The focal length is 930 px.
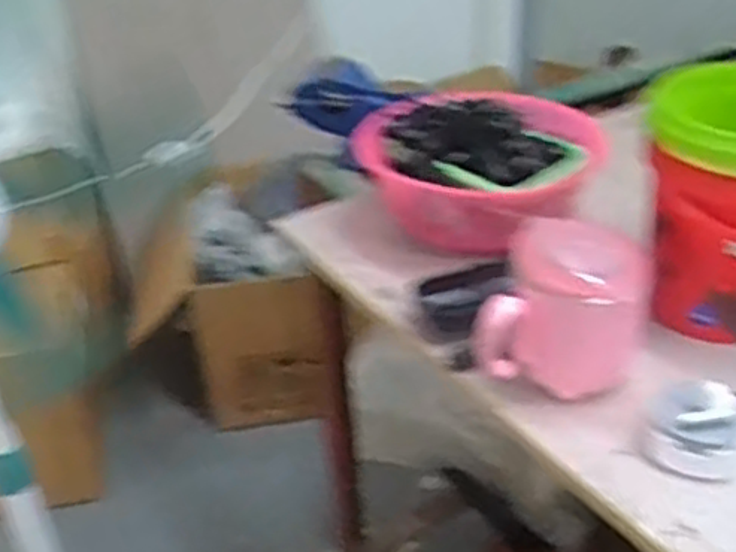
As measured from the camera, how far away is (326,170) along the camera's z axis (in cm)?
93.7

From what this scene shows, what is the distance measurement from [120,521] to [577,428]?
3.987 ft

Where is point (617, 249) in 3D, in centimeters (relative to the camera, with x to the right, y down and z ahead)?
(15.3, -1.6, 56.1)

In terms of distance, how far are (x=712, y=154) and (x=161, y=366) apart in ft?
4.214

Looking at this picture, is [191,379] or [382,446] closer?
[382,446]

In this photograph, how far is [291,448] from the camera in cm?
170.2

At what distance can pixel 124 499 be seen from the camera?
161.5 centimetres

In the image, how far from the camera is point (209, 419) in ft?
5.594

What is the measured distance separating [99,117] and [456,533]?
3.747ft

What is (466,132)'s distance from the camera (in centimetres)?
74.9

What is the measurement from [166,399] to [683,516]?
130.0 centimetres

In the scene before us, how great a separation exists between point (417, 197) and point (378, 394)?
0.510 meters

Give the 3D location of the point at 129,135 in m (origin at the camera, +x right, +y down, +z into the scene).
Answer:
(-0.496, -0.294, 1.955)

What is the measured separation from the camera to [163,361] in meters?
1.689

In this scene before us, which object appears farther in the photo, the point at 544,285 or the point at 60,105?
the point at 60,105

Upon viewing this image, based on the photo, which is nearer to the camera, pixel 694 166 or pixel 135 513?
pixel 694 166

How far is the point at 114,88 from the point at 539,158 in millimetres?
1437

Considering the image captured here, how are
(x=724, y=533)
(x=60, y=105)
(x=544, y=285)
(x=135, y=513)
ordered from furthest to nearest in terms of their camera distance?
1. (x=60, y=105)
2. (x=135, y=513)
3. (x=544, y=285)
4. (x=724, y=533)

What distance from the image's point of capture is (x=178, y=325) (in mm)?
1715

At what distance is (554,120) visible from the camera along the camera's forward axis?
0.779 meters

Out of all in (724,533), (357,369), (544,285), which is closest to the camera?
(724,533)

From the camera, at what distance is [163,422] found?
1674 millimetres

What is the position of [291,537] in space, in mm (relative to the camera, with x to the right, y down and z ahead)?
(-133, 460, 1636)
